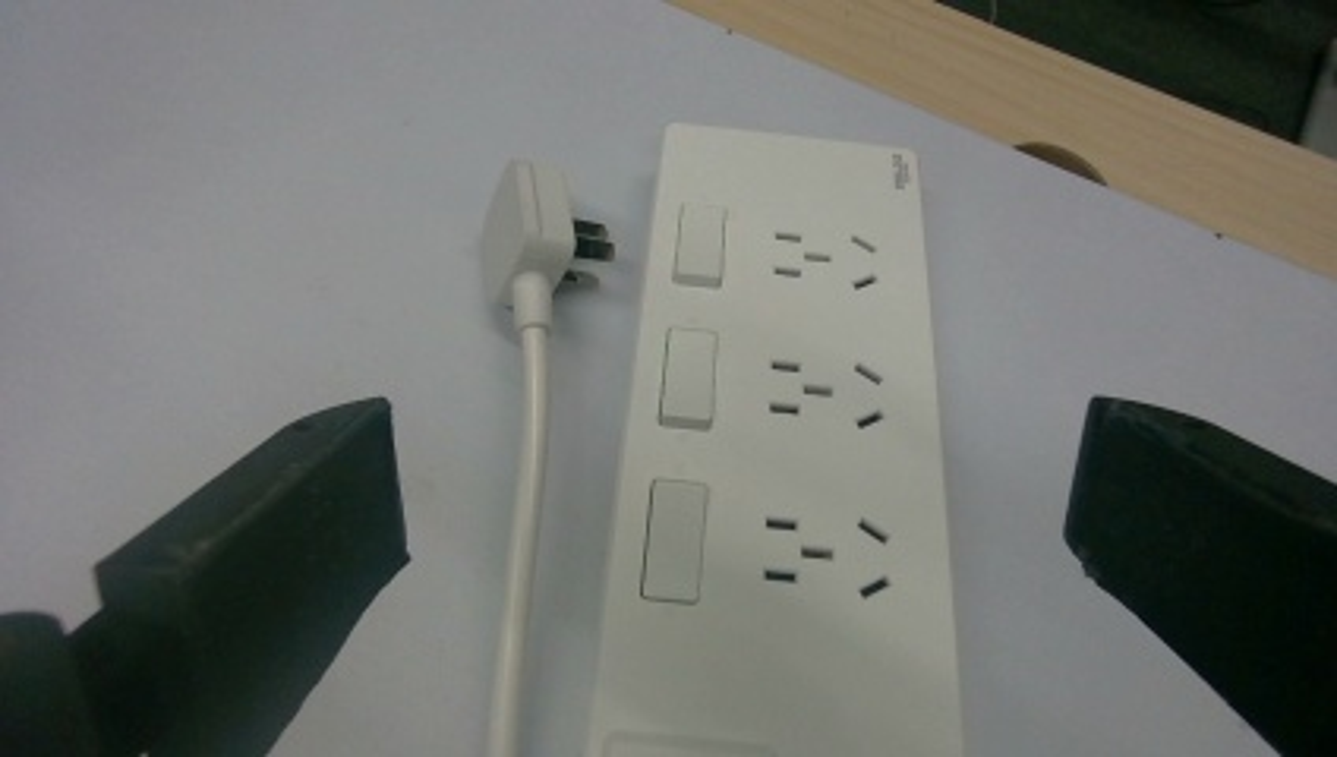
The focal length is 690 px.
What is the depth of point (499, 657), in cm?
16.1
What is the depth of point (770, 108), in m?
0.264
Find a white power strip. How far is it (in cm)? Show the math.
Pixel: (789, 474)
Endpoints: (625, 440), (941, 440)
Size in the image = 941 - 625 = 316 px
True size ≈ 8.3 cm
Depth = focal length · true size / size in the image = 690 · 8.3 / 316 = 18.1 cm
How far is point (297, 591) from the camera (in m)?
0.071
